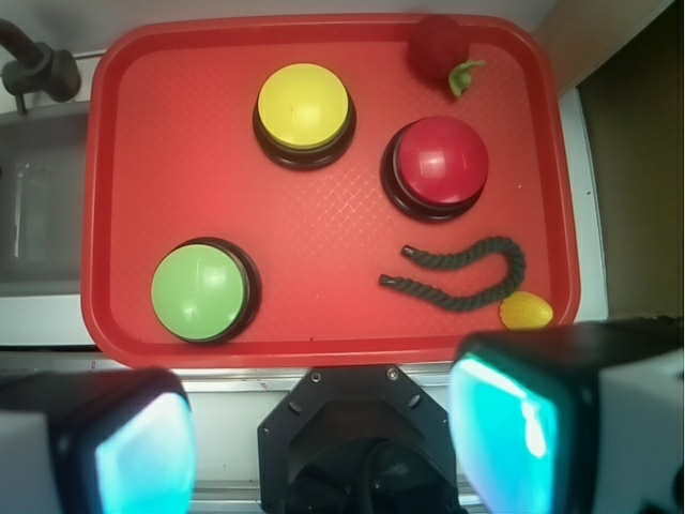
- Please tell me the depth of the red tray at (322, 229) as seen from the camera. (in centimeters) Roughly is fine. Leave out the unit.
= 29
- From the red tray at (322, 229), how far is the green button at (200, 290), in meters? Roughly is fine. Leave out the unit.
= 0.11
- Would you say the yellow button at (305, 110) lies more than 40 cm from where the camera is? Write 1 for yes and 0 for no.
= 0
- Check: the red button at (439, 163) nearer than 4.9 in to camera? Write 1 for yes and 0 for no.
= 0
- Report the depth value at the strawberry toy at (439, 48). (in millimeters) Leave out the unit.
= 272
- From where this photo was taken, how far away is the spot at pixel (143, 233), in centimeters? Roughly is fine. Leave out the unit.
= 28
